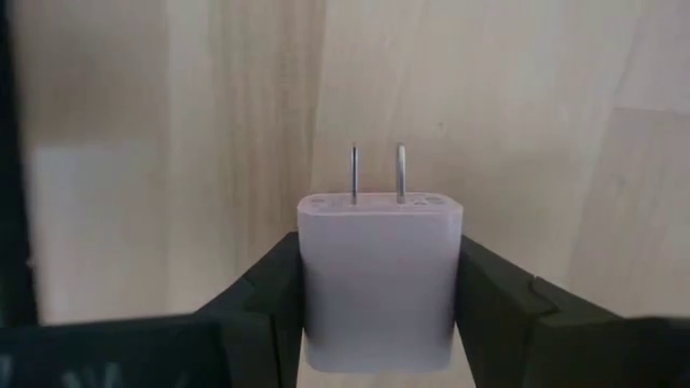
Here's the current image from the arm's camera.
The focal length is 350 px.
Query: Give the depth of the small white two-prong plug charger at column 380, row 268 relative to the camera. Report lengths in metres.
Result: 0.087
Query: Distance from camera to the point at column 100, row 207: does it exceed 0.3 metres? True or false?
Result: False.
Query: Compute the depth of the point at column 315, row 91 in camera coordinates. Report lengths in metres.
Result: 0.109
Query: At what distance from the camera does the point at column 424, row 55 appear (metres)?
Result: 0.106
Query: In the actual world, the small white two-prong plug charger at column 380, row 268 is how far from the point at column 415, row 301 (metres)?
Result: 0.013
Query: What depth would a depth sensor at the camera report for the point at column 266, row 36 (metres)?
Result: 0.105
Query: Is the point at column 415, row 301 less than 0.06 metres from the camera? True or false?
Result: False.
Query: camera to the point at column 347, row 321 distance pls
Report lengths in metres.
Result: 0.089
